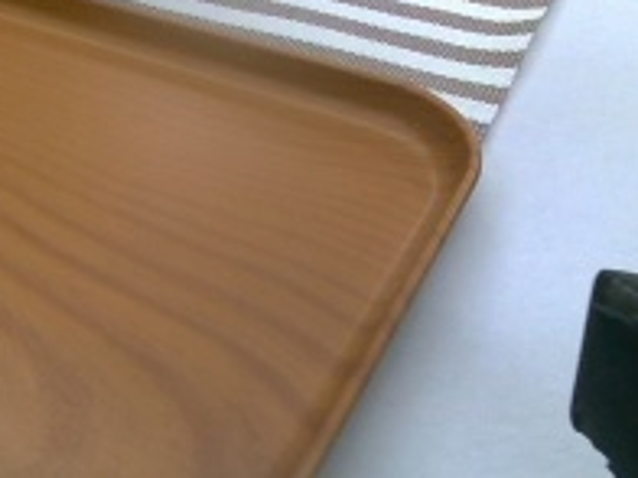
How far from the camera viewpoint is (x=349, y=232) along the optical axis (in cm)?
18.7

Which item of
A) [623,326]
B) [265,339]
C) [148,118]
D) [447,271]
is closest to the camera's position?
[623,326]

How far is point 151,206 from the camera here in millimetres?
188

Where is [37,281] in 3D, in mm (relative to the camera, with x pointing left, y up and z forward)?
(69, -10, 166)

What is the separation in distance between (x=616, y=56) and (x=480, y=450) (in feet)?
0.55

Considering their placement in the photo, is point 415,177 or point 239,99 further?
point 239,99

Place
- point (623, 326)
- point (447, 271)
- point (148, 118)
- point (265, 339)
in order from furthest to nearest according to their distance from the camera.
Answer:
point (148, 118)
point (447, 271)
point (265, 339)
point (623, 326)

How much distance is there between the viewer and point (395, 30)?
265mm

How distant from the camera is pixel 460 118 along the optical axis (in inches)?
8.16

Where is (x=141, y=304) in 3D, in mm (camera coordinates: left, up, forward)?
(42, -16, 165)

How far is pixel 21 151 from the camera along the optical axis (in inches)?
7.85

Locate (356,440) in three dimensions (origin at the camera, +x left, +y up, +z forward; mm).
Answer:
(-7, -42, 151)

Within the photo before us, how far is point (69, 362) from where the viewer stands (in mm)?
151

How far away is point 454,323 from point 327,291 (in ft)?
0.10

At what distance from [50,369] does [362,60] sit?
153 millimetres

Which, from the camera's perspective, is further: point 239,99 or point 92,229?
point 239,99

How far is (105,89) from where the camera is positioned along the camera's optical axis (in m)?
0.22

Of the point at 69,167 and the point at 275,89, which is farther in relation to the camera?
the point at 275,89

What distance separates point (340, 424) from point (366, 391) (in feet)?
0.07

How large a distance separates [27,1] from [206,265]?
5.84 inches

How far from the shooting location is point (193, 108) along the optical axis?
0.720 feet

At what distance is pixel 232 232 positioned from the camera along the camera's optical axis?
0.603 ft

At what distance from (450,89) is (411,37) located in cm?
3.3
